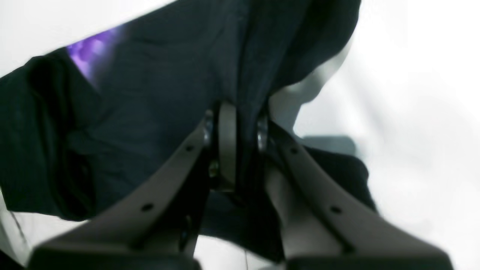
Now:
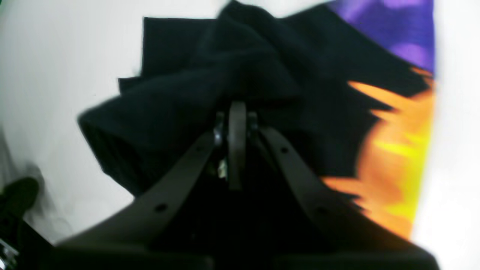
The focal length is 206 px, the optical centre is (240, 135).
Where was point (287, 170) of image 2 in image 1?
on the gripper
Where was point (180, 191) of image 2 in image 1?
on the gripper
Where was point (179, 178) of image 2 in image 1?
on the gripper
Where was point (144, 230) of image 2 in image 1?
on the gripper
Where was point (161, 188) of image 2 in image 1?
on the gripper
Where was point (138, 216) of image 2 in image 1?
on the gripper
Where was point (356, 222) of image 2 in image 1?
on the gripper
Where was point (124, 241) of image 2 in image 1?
on the gripper
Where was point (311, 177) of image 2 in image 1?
on the gripper
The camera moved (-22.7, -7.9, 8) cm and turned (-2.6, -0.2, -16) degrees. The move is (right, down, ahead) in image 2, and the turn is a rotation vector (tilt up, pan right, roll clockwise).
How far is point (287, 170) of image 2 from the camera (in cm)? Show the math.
Same point in image 1: it moves with the camera, so can't triangulate
Depth by eye ≈ 7.4 cm
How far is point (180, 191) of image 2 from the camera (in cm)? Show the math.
Same point in image 1: it moves with the camera, so can't triangulate
Depth by eye ≈ 6.3 cm
